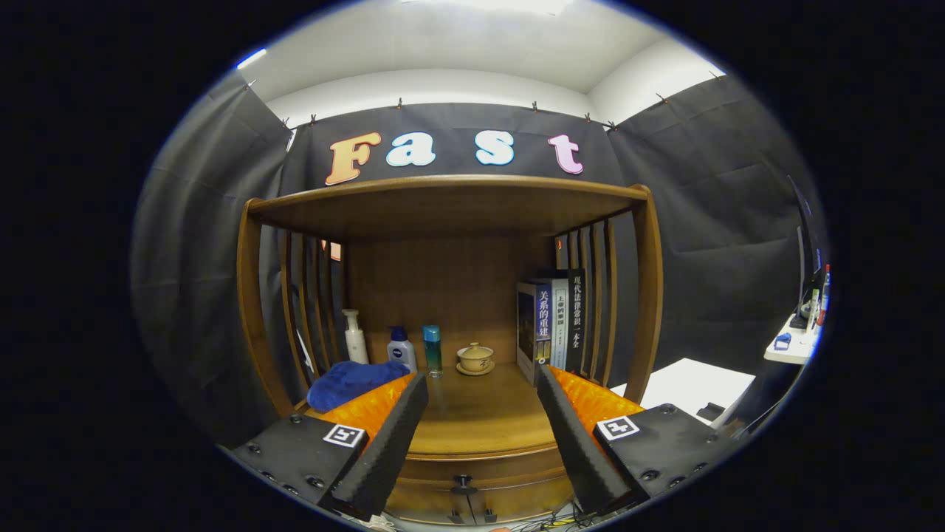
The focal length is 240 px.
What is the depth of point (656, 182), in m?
0.922
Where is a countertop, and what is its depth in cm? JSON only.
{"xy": [480, 414], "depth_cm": 35.1}
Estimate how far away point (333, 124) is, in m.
0.853
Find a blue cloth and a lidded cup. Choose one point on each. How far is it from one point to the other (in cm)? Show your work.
Blue cloth: at (353, 380), depth ≈ 35.7 cm
Lidded cup: at (475, 358), depth ≈ 49.4 cm
Difference in the image plane ≈ 22.0 cm
Depth difference = 49.4 − 35.7 = 13.7 cm
Distance = √(difference in the image plane² + depth difference²) = √(22.0² + 13.7²) = 25.9 cm
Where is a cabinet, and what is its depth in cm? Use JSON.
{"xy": [450, 214], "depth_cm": 35.2}
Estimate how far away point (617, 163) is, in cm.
108.4
